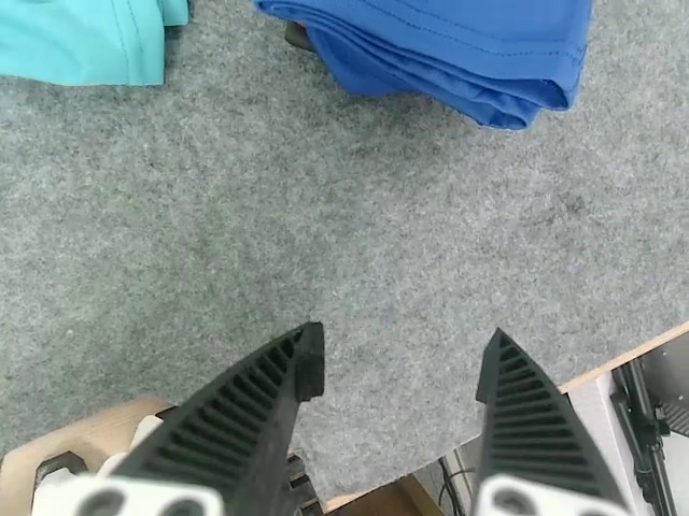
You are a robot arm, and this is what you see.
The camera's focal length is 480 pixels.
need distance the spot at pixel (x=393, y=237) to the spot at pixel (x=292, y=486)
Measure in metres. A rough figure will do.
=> 0.14 metres
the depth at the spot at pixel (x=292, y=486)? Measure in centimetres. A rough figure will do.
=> 26 centimetres
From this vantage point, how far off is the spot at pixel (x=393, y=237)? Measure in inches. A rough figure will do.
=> 10 inches
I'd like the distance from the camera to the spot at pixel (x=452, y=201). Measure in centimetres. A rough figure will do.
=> 27 centimetres
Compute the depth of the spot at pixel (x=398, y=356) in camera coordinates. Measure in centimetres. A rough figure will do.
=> 27 centimetres
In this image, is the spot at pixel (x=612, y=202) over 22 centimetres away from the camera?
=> Yep
